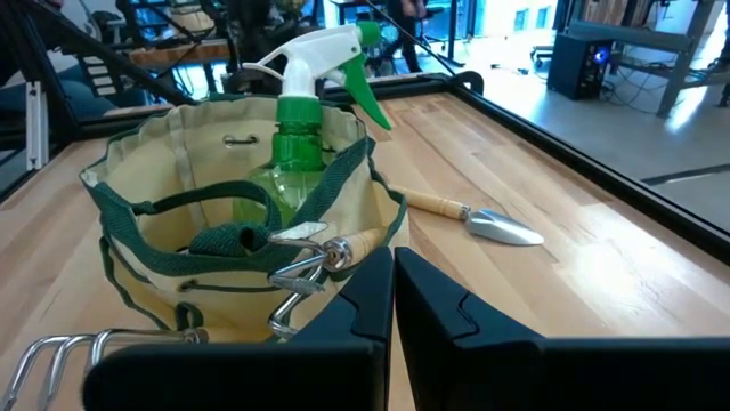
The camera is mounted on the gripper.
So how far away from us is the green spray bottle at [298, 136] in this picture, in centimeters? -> 25.4
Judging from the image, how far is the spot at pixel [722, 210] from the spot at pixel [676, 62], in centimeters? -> 140.8
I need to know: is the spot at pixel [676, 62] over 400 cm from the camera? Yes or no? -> no
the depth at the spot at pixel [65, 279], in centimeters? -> 35.4
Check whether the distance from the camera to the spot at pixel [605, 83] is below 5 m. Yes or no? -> yes
